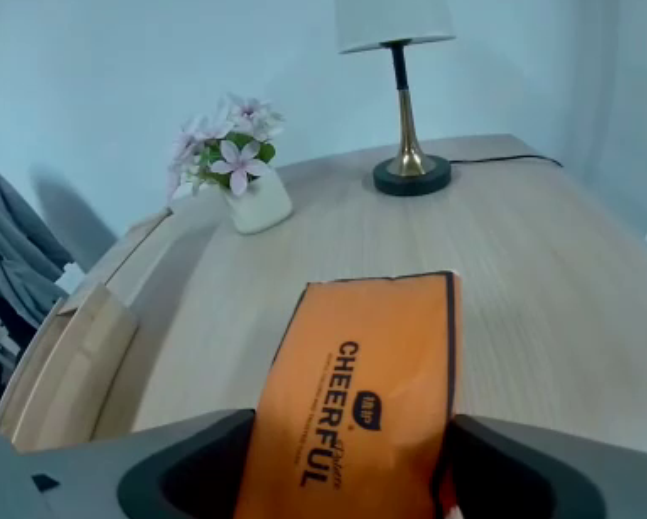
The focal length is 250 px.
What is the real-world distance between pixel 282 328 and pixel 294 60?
0.590 metres

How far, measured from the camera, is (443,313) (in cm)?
10.0

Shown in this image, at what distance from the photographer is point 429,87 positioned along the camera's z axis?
0.508 m

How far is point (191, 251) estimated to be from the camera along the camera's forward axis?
17.21 inches

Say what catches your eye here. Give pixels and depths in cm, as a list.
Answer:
- orange tissue pack (358, 438): 7.6 cm

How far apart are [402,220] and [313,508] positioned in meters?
0.317

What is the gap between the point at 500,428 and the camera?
0.057 metres

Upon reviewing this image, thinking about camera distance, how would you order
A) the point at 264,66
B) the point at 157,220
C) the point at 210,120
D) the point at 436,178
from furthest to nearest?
the point at 264,66 → the point at 157,220 → the point at 436,178 → the point at 210,120

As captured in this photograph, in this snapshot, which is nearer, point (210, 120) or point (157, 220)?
point (210, 120)

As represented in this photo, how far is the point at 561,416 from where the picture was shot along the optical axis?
10.3cm

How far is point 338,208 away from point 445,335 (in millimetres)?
326

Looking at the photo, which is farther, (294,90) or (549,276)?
(294,90)

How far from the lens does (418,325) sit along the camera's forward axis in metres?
0.099

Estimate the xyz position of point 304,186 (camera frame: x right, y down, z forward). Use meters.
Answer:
(-0.038, -0.145, 0.511)

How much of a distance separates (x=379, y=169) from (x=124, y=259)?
41.3 cm

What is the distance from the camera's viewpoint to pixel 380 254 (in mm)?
284

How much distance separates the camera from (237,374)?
212 millimetres

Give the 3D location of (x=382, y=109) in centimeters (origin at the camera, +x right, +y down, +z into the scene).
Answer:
(13.0, -35.8, 55.7)
